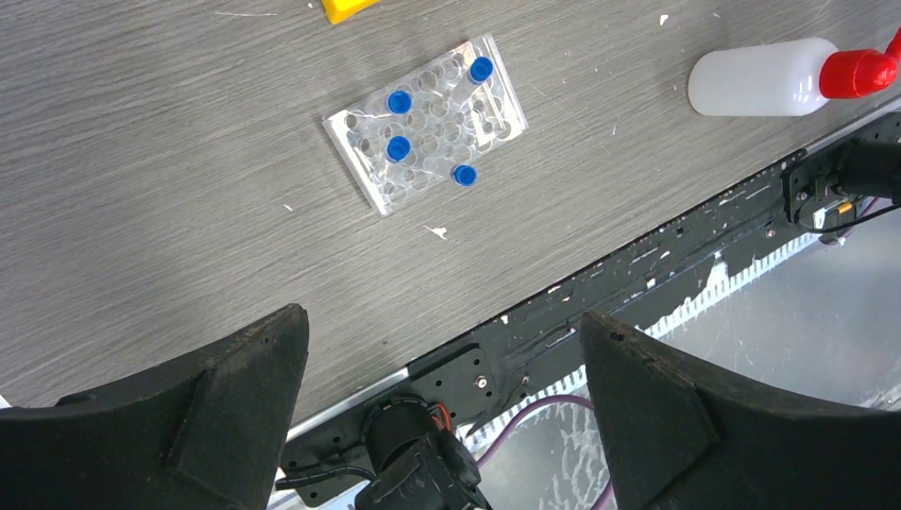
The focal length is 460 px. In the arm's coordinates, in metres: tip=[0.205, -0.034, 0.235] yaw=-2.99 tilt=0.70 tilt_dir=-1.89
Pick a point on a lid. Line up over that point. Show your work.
Lid: at (859, 73)
Where the gripper would land: (342, 210)
Error right in the picture ≈ 0.349 m
Error up in the picture ≈ 0.099 m
Picture right, in the arm's axes = (cos(yaw), sin(yaw)) = (cos(-2.99), sin(-2.99)) = (-0.989, -0.151)
Picture up, in the arm's axes = (-sin(yaw), cos(yaw)) = (0.151, -0.989)
Move = error right × picture right + error up × picture up = 0.349 × (-0.989, -0.151) + 0.099 × (0.151, -0.989) = (-0.330, -0.151) m
Goal = tip + move = (0.205, -0.034) + (-0.330, -0.151) = (-0.125, -0.185) m
Distance to move = √((-0.330)² + (-0.151)²) = 0.363 m
Lined up to begin with (within 0.02 m)? 0.363 ≥ 0.02, so no
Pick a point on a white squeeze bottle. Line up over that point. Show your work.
White squeeze bottle: at (777, 80)
Where the gripper would land: (342, 210)
Error right in the picture ≈ 0.335 m
Error up in the picture ≈ 0.100 m
Picture right, in the arm's axes = (cos(yaw), sin(yaw)) = (cos(-2.99), sin(-2.99)) = (-0.989, -0.151)
Picture up, in the arm's axes = (-sin(yaw), cos(yaw)) = (0.151, -0.989)
Move = error right × picture right + error up × picture up = 0.335 × (-0.989, -0.151) + 0.100 × (0.151, -0.989) = (-0.316, -0.149) m
Goal = tip + move = (0.205, -0.034) + (-0.316, -0.149) = (-0.111, -0.183) m
Distance to move = √((-0.316)² + (-0.149)²) = 0.349 m
Lined up to begin with (within 0.02 m)? 0.349 ≥ 0.02, so no
